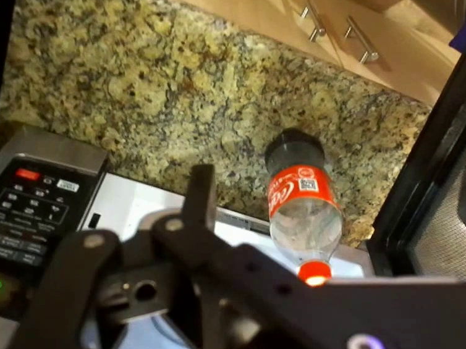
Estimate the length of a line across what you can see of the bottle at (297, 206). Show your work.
Physical size: about 6.8 cm
Endpoints: (268, 209), (336, 203)
Size in the image = sqrt((336 - 268)^2 + (209 - 203)^2) = 68 px
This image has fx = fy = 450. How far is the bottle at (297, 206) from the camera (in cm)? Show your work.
Depth = focal length * physical size / size in the image = 450 * 6.8 / 68 = 45.0 cm
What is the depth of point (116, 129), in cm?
55.0
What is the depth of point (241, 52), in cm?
50.6
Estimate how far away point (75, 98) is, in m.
0.527
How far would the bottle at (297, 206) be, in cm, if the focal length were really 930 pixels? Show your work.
Depth = focal length * physical size / size in the image = 930 * 6.8 / 68 = 93.0 cm
